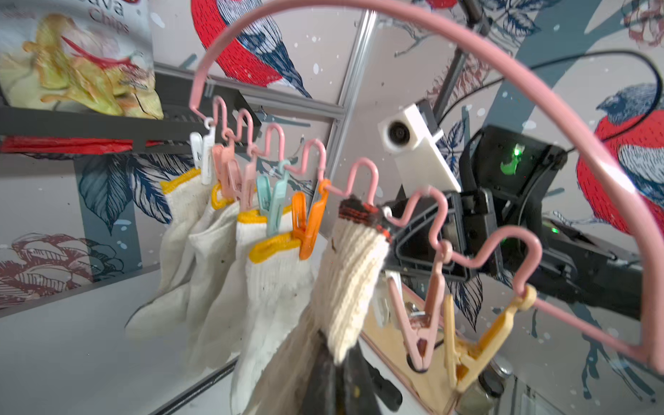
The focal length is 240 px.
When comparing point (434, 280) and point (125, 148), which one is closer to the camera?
point (434, 280)

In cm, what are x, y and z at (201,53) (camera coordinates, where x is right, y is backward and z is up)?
(-27.0, -50.3, 30.0)

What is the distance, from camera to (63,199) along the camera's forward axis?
0.46m

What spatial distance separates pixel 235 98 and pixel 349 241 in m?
0.55

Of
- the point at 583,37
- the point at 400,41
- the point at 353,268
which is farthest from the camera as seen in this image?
the point at 400,41

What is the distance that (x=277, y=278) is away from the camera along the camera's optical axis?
218 millimetres

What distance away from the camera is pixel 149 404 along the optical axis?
1.251 feet

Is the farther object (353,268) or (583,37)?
(583,37)

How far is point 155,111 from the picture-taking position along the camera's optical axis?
0.39m

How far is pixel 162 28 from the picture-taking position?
443 millimetres

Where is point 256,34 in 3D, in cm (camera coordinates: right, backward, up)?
(-17.3, -55.7, 37.4)

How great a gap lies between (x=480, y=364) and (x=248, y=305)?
17.9cm

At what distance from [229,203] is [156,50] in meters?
0.39

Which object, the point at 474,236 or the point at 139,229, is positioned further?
the point at 139,229

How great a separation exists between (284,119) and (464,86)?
493 mm

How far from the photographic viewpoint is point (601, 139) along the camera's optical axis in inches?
18.51

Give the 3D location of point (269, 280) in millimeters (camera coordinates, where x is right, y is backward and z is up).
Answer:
(-55, -214, -60)

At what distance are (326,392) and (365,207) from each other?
5.3 cm

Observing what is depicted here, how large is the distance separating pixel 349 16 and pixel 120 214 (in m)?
0.76

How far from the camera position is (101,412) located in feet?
1.18

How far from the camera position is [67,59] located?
282 millimetres

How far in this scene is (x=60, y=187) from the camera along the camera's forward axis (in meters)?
0.45

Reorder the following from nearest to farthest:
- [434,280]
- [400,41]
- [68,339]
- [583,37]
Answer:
[434,280] < [68,339] < [583,37] < [400,41]
